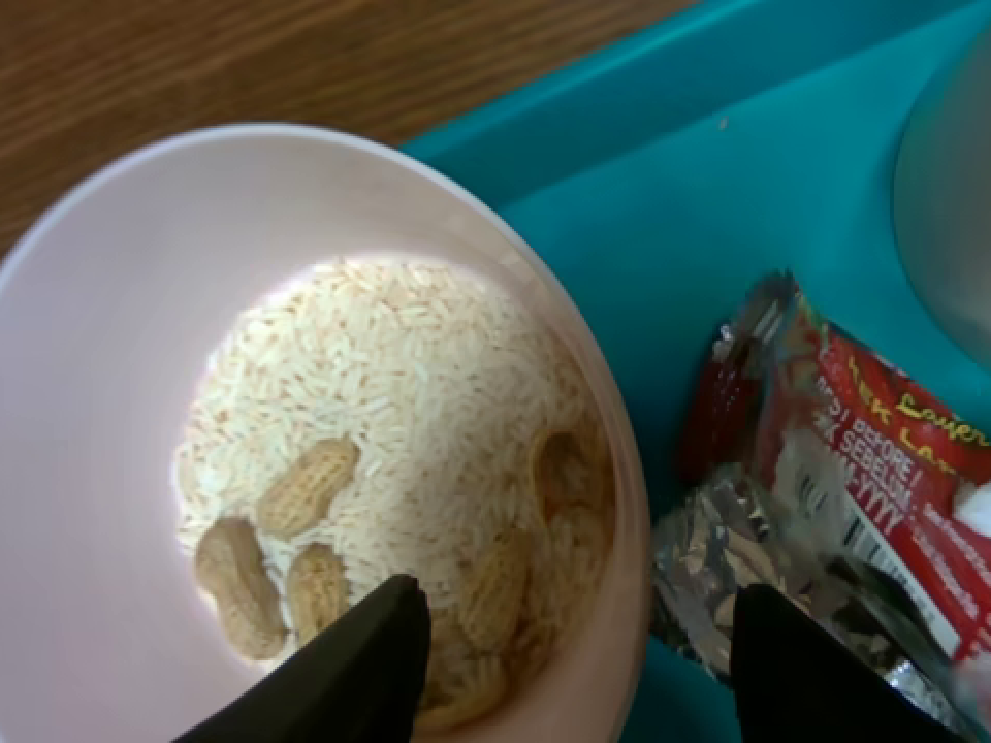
In the tool frame, the teal tray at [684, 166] is offset from the fingertips by 0.8 inches right, 2.0 inches up and 2.5 inches forward.
